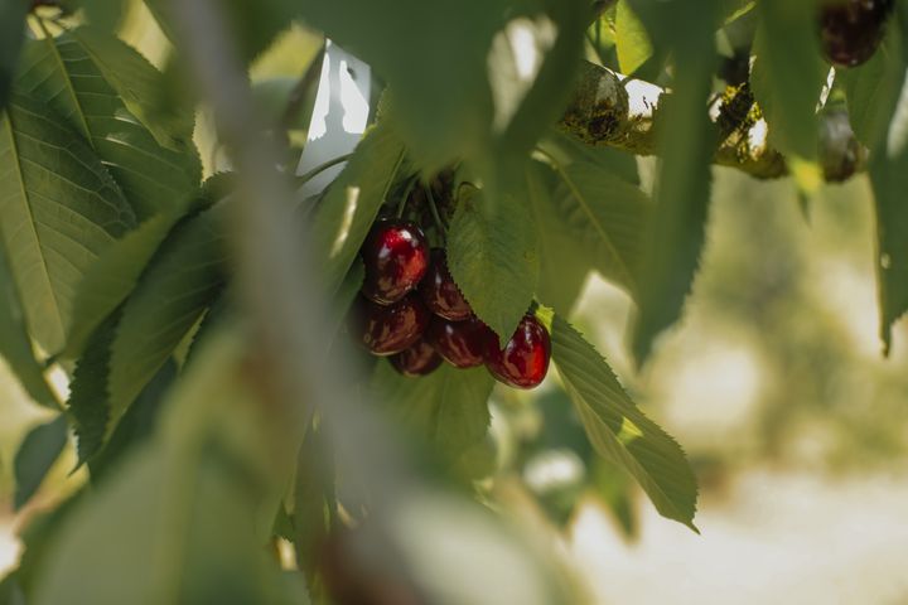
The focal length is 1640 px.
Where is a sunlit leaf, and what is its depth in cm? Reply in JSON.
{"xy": [624, 426], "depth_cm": 47.2}
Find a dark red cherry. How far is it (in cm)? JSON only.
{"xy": [394, 260], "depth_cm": 46.3}
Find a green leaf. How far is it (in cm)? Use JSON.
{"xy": [168, 304], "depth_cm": 41.0}
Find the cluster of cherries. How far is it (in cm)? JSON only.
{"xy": [434, 314], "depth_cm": 50.7}
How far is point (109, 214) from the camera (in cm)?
48.2
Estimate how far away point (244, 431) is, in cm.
31.9
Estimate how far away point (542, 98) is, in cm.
33.3
